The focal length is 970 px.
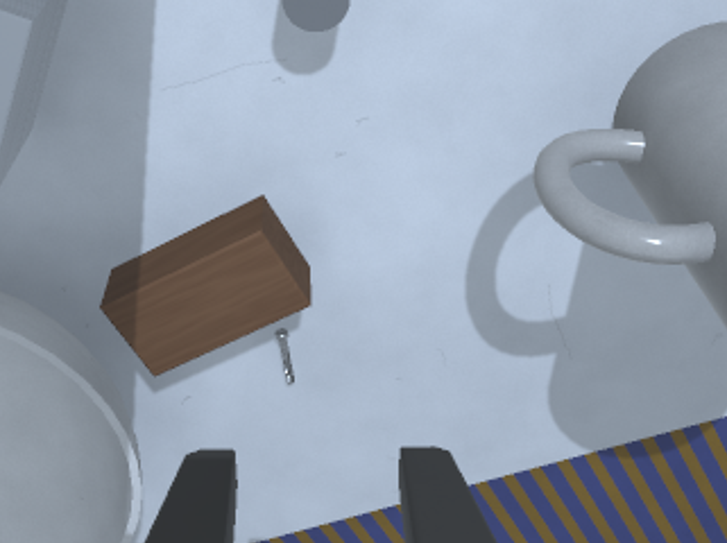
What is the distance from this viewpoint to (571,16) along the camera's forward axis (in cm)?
29.8

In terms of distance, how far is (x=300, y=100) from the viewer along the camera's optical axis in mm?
307

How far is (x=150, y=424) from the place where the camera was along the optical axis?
14.81 inches

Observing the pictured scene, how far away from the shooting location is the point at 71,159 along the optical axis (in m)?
0.31

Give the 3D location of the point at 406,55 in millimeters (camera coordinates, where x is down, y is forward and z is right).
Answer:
(-68, 301, 13)

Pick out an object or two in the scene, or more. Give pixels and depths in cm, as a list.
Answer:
- bolt [286,354]: 35.7 cm
- block [207,288]: 31.3 cm

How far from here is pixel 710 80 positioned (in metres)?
0.28

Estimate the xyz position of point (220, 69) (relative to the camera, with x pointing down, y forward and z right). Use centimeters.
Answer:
(-6.4, 29.9, -4.5)

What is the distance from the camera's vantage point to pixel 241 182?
12.66 inches

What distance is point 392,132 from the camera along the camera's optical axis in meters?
0.32

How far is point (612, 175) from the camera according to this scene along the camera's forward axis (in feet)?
1.08
